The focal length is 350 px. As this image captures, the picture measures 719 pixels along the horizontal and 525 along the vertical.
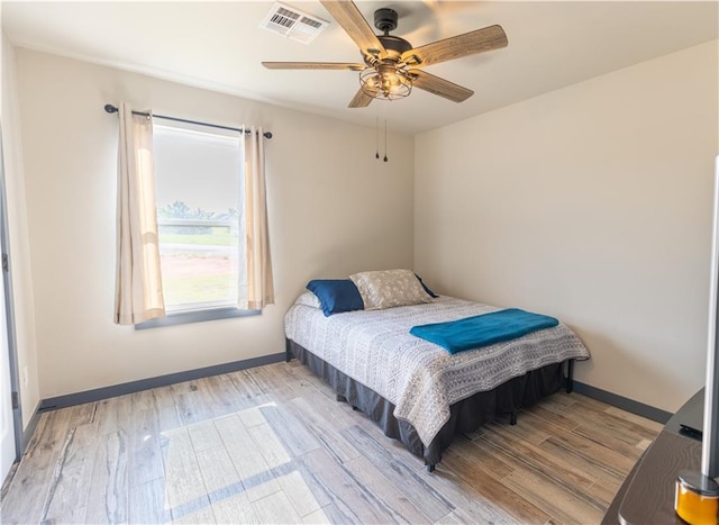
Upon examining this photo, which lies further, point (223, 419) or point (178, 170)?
point (178, 170)

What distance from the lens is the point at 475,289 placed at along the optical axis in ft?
12.4

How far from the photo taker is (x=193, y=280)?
3143 millimetres

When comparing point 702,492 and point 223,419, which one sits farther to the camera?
point 223,419

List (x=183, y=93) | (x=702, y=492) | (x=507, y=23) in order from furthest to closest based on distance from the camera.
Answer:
(x=183, y=93) → (x=507, y=23) → (x=702, y=492)

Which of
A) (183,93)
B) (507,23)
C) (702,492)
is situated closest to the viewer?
(702,492)

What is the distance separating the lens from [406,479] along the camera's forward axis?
1.93m

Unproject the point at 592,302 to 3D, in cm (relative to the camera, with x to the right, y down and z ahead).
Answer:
(188, 33, 283)

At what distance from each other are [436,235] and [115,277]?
10.6ft

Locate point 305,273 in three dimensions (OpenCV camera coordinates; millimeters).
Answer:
(-576, 119, 3709)

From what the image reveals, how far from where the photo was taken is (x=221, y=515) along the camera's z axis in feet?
5.49

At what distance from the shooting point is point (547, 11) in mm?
1953

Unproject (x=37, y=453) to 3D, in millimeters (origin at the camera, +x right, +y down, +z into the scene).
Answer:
(-1914, 1136, 2086)

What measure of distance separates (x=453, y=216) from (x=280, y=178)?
194cm

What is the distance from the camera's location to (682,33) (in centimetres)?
214

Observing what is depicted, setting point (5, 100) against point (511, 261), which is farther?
point (511, 261)

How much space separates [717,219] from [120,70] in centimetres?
351

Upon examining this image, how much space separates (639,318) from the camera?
258cm

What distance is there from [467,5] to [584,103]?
4.99 ft

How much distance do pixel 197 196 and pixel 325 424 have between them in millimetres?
2186

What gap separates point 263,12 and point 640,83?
2611mm

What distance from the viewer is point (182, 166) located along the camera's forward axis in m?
3.01

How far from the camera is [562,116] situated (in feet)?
9.69
